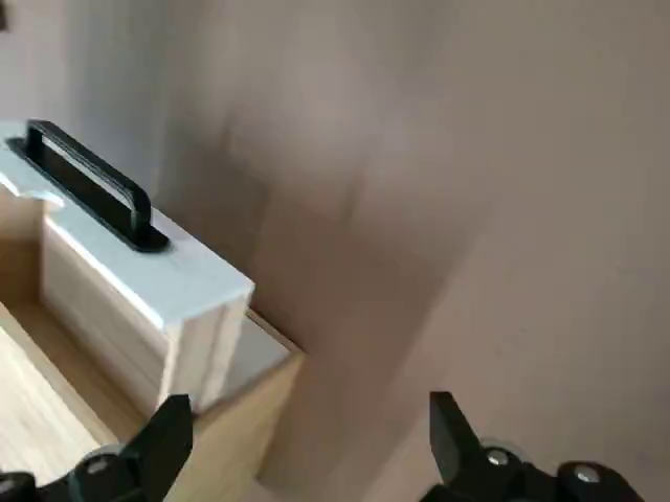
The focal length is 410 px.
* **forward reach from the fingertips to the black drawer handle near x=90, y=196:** 17.2 cm
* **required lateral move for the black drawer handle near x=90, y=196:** left
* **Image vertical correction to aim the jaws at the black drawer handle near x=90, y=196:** up
